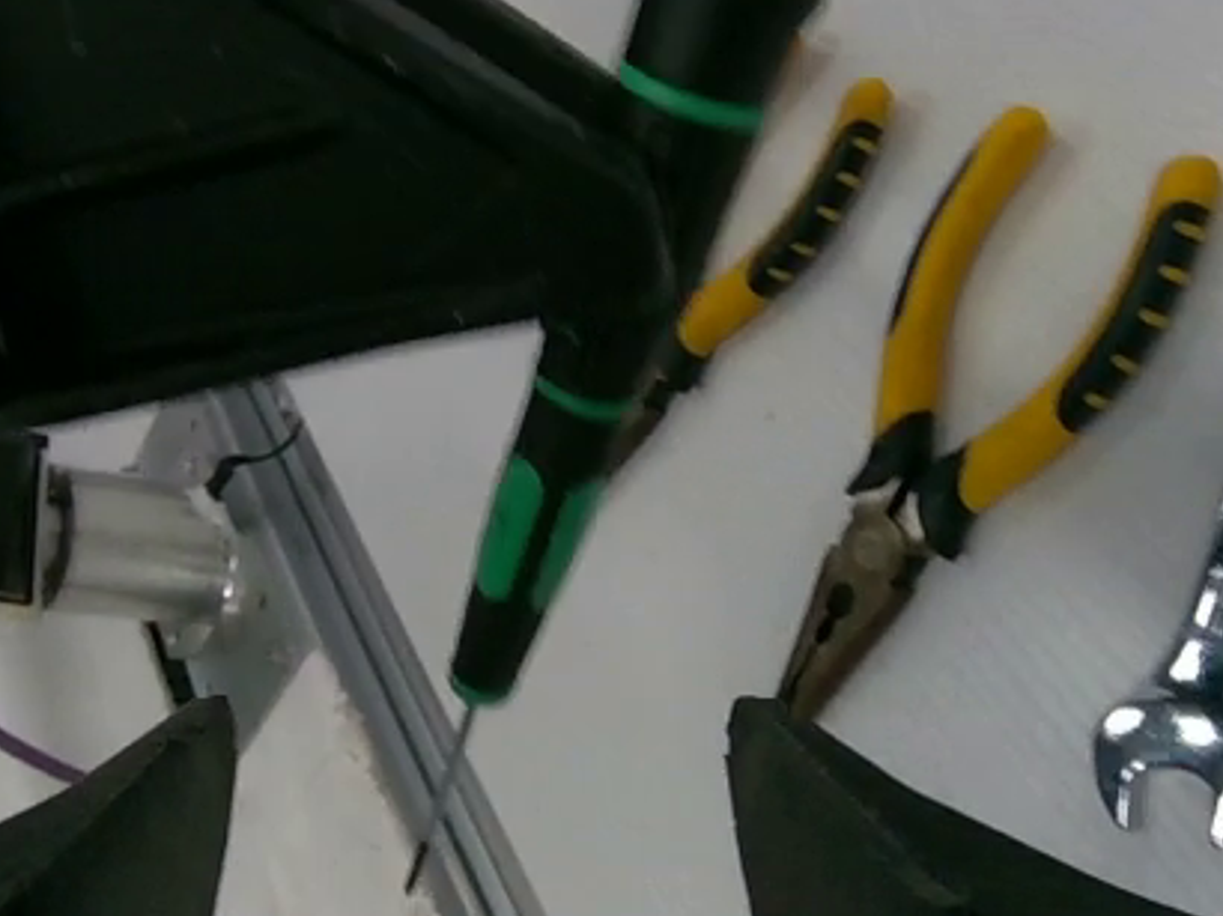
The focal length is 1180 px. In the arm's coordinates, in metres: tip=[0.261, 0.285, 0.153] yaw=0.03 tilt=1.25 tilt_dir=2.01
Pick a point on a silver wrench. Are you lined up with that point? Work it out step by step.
Silver wrench: at (1182, 723)
Going straight down, the gripper lands at: (1064, 744)
Offset right in the picture ~ 0.025 m
Offset up in the picture ~ 0.002 m
Picture right, in the arm's axes = (cos(yaw), sin(yaw)) = (cos(0.03), sin(0.03)) = (1.000, 0.030)
Picture up, in the arm's axes = (-sin(yaw), cos(yaw)) = (-0.030, 1.000)
Move = offset right * picture right + offset up * picture up = 0.025 * (1.000, 0.030) + 0.002 * (-0.030, 1.000) = (0.025, 0.003) m
Target = tip + move = (0.261, 0.285) + (0.025, 0.003) = (0.286, 0.288) m
Distance to move = sqrt(0.025**2 + 0.003**2) = 0.025 m
Lined up (within 0.02 m)? 0.025 >= 0.02, so no
